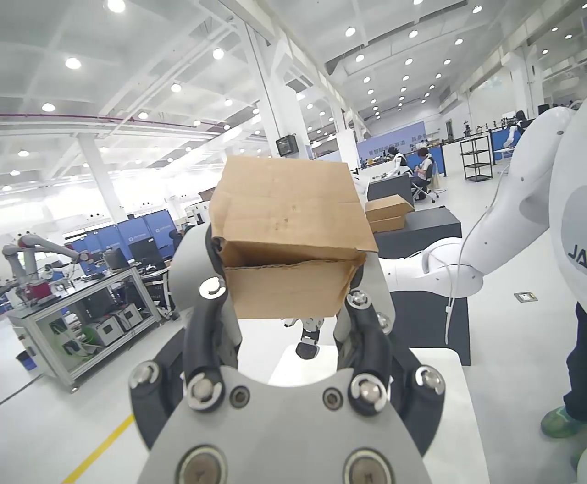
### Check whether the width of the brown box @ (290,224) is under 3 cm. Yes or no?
No.

